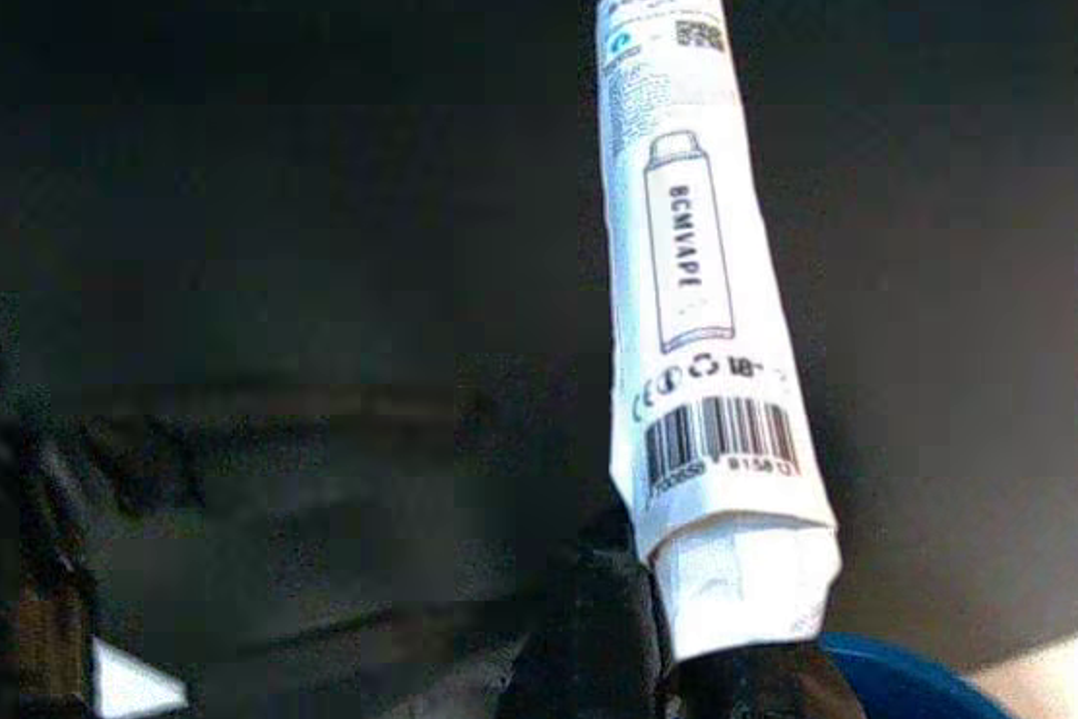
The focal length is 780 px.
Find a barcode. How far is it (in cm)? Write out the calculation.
Position in the image: (718, 427)
Endpoints: (647, 446), (789, 430)
Size in pixels = sqrt((789 - 647)^2 + (446 - 430)^2) = 143 px
Actual size: about 1.4 cm
Depth = focal length * actual size / size in pixels = 780 * 1.4 / 143 = 7.6 cm
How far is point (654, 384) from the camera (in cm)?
8.0
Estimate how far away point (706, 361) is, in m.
0.079
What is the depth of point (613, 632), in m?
0.070
